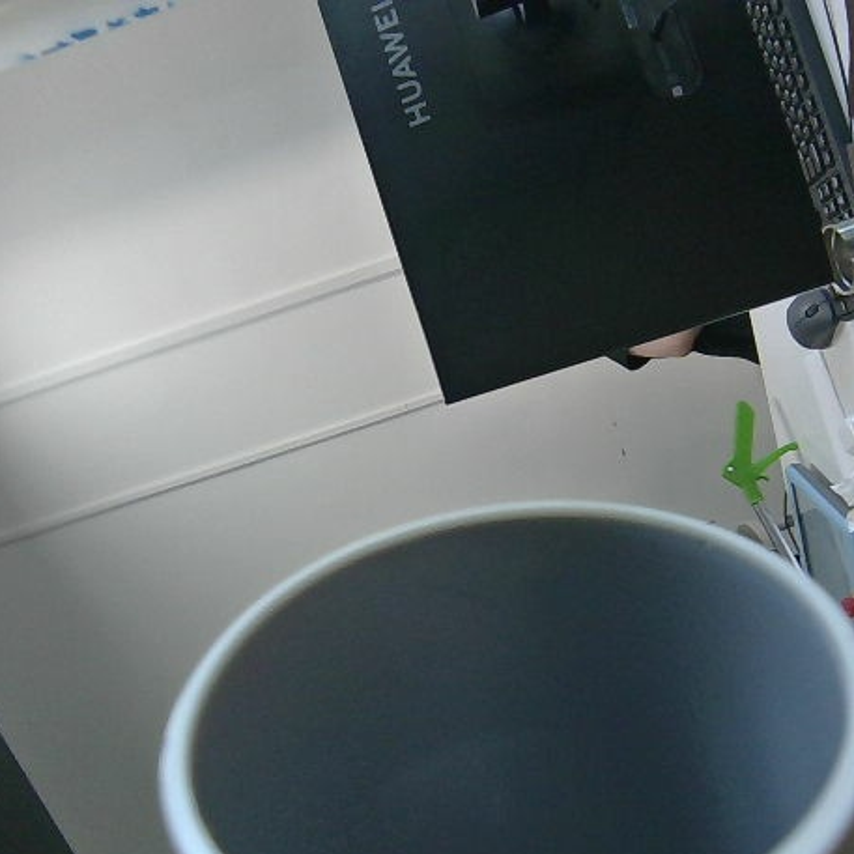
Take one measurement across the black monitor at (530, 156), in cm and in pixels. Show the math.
True size ≈ 31.4 cm
Edges: (384, 203), (767, 80)
Size in the image = √((767 − 384)² + (203 − 80)²) = 402 px
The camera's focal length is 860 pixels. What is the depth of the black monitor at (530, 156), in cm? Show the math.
Distance from the camera = focal length × true size / size in the image = 860 × 31.4 / 402 = 67.2 cm
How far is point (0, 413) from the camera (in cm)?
268.4
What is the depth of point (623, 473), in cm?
277.7
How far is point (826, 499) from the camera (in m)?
1.200
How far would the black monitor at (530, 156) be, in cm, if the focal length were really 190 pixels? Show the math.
Distance from the camera = focal length × true size / size in the image = 190 × 31.4 / 402 = 14.8 cm
